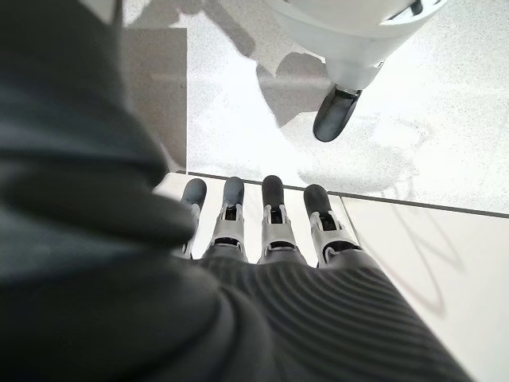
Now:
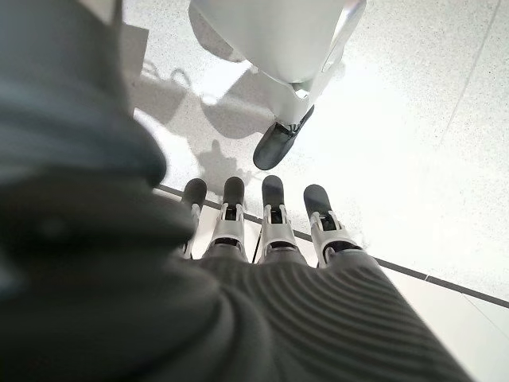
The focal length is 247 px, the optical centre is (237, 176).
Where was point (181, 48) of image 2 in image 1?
[221, 38]
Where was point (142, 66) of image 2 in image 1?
[187, 66]
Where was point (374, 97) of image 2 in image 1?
[440, 39]
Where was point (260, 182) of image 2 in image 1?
[324, 154]
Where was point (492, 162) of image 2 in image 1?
out of view
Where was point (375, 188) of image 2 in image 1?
[453, 136]
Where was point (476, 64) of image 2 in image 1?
out of view
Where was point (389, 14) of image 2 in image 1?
out of view
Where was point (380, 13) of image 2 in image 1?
out of view
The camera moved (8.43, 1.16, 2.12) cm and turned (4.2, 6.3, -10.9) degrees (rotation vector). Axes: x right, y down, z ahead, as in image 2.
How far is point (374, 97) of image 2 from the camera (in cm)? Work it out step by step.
In image 1: (440, 39)
Lens distortion: too large to triangulate
Estimated depth ≈ 51.2 cm
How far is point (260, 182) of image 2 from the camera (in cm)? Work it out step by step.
In image 1: (324, 154)
Lens distortion: small
With the camera's turn undone = (324, 154) rotated by (-4.2, -6.3, 10.9) degrees = (295, 186)
Disparity in x = 295 - 260 = 35 px
Pixels from centre = 295 - 237 = 58 px
Depth = (focal length * move right - pixels from centre * move ahead) / disparity = (247 * 8.43 - 58 * 2.12) / 35 = (2082.21 - 122.96) / 35 = 1959.25 / 35 = 56.0 cm
